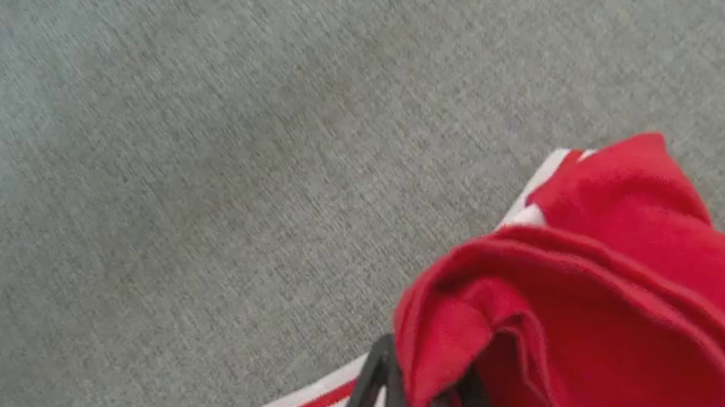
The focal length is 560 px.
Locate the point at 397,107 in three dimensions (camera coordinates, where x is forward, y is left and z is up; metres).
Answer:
(0.179, -0.011, 0.029)

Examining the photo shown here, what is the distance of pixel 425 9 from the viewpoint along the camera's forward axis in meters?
0.19

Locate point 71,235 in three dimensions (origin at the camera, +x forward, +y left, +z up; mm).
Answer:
(187, 92, -11)

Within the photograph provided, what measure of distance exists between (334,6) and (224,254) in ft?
0.29

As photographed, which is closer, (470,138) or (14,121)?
(470,138)

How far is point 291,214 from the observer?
6.82 inches

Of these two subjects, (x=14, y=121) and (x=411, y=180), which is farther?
(x=14, y=121)

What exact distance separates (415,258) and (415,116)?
1.77 inches

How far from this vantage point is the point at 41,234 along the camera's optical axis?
190 millimetres

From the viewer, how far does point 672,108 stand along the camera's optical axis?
0.17m

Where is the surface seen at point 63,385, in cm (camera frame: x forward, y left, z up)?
(17.3, 9.1, -5.6)

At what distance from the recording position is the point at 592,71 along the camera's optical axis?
17.6cm

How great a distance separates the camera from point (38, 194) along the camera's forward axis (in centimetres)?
19.4

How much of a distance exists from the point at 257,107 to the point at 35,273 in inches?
3.46

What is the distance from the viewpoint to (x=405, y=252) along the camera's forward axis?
0.533ft

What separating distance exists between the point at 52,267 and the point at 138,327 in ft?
0.12

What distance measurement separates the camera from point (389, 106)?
0.588ft

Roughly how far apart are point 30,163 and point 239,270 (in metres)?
0.08

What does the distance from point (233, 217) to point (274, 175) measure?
0.02 m

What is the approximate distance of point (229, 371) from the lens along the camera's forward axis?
163 mm

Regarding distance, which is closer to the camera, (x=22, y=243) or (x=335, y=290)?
(x=335, y=290)
